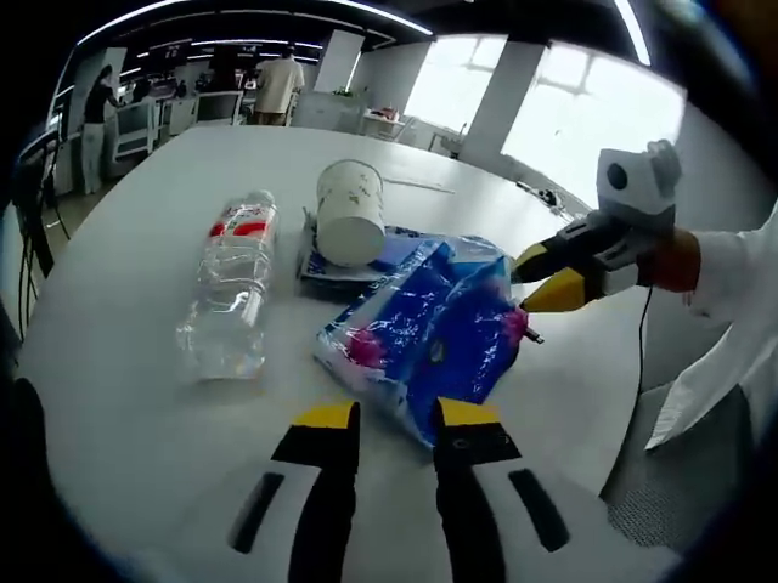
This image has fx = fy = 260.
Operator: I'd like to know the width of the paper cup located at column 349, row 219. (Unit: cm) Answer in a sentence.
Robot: A gripper closing on the paper cup located at column 349, row 219 needs an opening of about 5.0 cm.
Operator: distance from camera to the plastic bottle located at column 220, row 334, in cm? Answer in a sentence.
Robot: The distance between the lens and the plastic bottle located at column 220, row 334 is 11.2 cm.
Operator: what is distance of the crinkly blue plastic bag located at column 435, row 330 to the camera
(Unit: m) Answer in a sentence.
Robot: The distance between the lens and the crinkly blue plastic bag located at column 435, row 330 is 0.153 m.
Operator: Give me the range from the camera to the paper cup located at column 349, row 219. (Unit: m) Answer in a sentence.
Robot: In camera coordinates, the paper cup located at column 349, row 219 has a depth of 0.175 m.
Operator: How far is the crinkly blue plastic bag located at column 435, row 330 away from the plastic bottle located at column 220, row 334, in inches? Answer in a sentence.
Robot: The Euclidean distance from the crinkly blue plastic bag located at column 435, row 330 to the plastic bottle located at column 220, row 334 measures 4.9 in.
